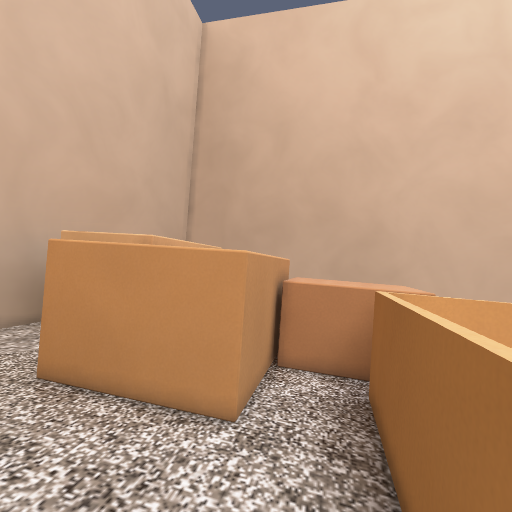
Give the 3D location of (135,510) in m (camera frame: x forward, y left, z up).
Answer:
(0.291, 0.123, -0.260)

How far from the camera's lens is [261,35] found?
6.154ft

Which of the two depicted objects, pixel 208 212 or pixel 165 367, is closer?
pixel 165 367

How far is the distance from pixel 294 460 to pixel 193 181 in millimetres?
1826

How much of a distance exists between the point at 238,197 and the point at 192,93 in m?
0.777

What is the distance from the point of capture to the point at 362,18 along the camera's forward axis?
1.716m

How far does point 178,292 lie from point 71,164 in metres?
0.912

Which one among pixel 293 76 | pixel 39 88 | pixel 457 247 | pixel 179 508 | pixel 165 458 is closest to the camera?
pixel 179 508

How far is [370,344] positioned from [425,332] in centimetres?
43.0

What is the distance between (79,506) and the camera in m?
0.291

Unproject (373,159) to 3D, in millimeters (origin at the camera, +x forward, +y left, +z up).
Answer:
(1669, -688, 565)

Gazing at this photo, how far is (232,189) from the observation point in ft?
6.183

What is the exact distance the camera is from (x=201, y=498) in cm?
31.2

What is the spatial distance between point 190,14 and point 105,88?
1.066m

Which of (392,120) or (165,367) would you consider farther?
(392,120)

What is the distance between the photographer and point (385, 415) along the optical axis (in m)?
0.423

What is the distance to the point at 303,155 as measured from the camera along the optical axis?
1.774 metres

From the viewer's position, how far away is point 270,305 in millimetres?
674

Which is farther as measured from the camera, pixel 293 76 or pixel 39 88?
pixel 293 76

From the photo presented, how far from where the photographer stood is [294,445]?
41.5cm

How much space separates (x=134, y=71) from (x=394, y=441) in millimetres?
1693

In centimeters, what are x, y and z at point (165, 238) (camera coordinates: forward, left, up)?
(88.7, 28.2, 5.4)

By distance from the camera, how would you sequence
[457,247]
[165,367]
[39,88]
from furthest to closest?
[457,247]
[39,88]
[165,367]
